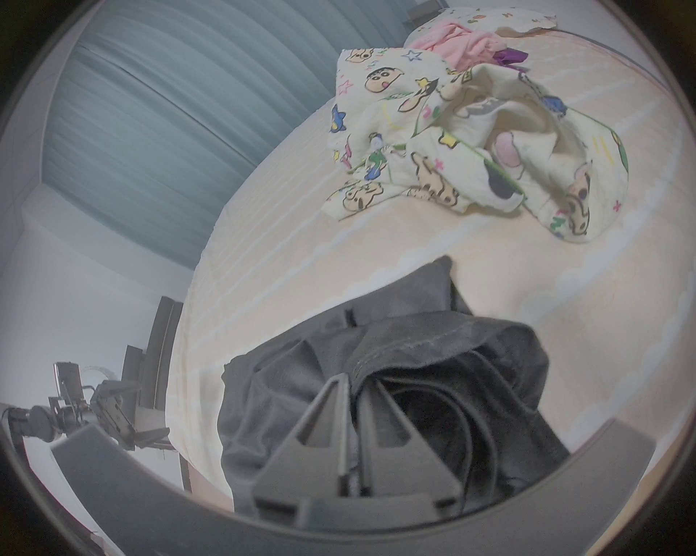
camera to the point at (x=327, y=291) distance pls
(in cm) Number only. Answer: 19.1
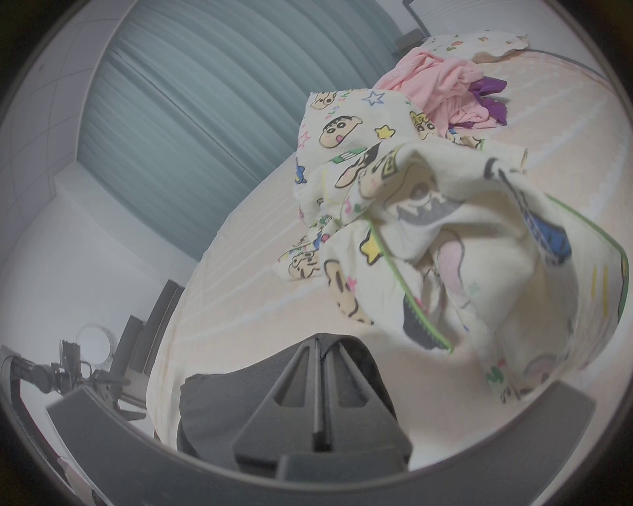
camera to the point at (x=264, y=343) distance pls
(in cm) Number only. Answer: 17.9
